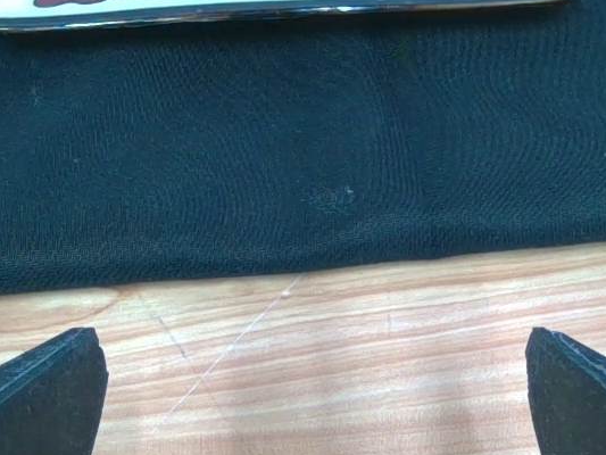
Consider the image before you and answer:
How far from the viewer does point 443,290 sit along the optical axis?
0.226 m

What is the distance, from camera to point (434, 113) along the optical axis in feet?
0.800

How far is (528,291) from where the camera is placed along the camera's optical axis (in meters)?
0.225

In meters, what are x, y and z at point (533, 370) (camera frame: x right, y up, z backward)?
(0.046, -0.029, -0.144)

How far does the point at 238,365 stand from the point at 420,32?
0.437ft

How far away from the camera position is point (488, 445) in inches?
8.00

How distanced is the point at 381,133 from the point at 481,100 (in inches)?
1.45

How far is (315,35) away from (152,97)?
61mm

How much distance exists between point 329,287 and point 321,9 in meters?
0.094

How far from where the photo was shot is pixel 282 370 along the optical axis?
0.707ft

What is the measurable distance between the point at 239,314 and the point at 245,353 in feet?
0.041

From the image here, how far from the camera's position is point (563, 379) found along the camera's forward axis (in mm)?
125

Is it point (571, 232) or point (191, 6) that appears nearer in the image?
point (571, 232)

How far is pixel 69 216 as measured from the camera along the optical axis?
0.745 ft

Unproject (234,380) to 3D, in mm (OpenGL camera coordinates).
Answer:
(-20, -45, -215)

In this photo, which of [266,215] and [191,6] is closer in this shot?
[266,215]

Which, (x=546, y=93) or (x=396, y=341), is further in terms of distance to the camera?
(x=546, y=93)

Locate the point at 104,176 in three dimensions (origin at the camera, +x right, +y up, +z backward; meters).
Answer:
(-0.063, 0.016, -0.234)

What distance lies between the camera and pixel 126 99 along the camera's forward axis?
0.814ft

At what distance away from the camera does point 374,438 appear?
20.5 cm

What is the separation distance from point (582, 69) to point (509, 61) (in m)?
0.025
